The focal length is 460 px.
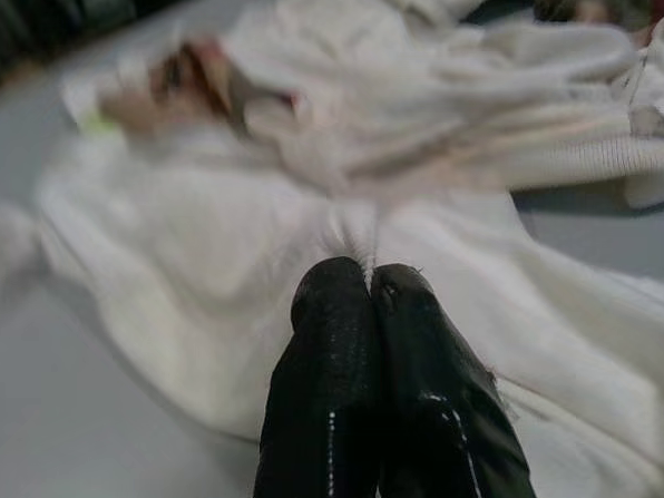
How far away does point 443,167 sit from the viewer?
19.0 cm

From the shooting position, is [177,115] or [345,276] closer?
[345,276]

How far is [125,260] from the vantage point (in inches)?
8.25

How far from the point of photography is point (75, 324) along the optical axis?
0.209m

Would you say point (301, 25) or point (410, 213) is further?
point (301, 25)

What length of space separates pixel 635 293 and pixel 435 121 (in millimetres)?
96

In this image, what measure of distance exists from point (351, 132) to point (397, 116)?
21 mm

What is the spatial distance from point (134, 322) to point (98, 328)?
0.027 meters

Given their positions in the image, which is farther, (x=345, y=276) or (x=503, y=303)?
(x=503, y=303)

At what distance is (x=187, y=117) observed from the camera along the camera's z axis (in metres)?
0.238

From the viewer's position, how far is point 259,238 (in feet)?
0.586

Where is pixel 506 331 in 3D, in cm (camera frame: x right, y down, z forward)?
(5.4, 2.6, 13.9)

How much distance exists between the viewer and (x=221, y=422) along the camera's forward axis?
15.1 centimetres

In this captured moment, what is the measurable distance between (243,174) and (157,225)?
0.156 ft

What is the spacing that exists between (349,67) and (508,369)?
208 millimetres

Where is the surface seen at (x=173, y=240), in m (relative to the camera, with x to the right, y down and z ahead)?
(-0.072, -0.004, 0.202)

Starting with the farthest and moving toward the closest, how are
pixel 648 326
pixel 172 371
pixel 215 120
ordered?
pixel 215 120 > pixel 172 371 > pixel 648 326

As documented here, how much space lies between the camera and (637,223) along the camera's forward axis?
0.170 m

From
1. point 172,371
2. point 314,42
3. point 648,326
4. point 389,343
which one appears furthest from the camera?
point 314,42

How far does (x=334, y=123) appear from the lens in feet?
0.688

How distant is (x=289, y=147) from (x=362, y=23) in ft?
0.598

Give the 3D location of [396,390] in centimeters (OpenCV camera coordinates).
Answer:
(0.9, 1.9, 6.2)

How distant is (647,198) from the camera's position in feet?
0.550
